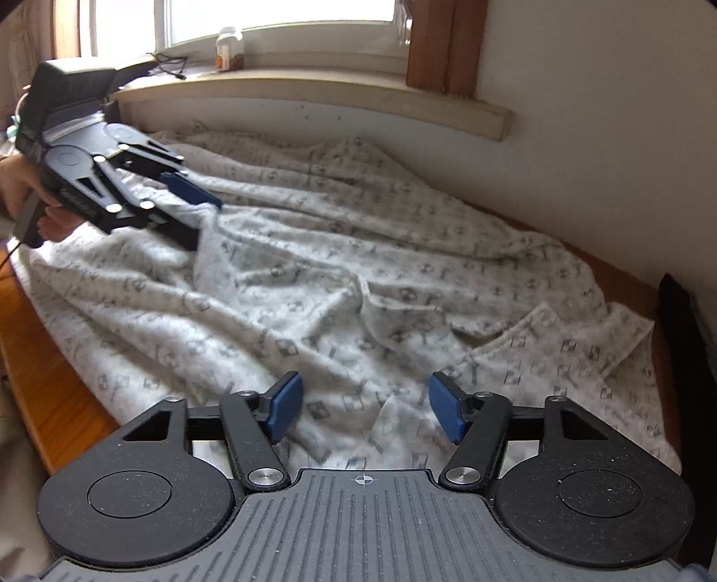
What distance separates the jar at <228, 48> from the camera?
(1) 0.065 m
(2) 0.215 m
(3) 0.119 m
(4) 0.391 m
4
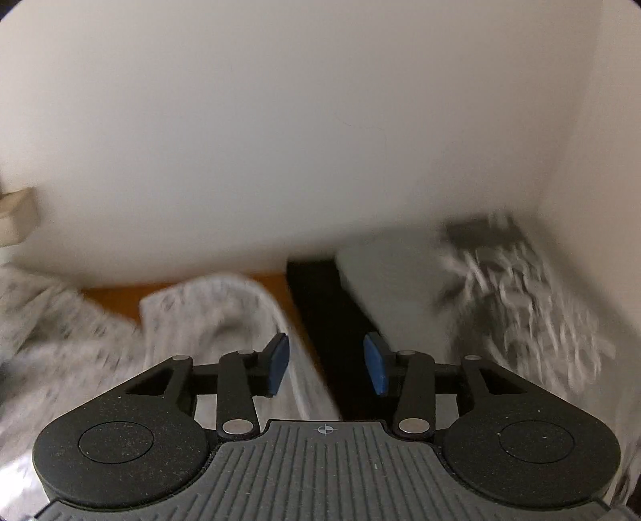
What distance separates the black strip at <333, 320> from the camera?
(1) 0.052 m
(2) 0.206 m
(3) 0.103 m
2
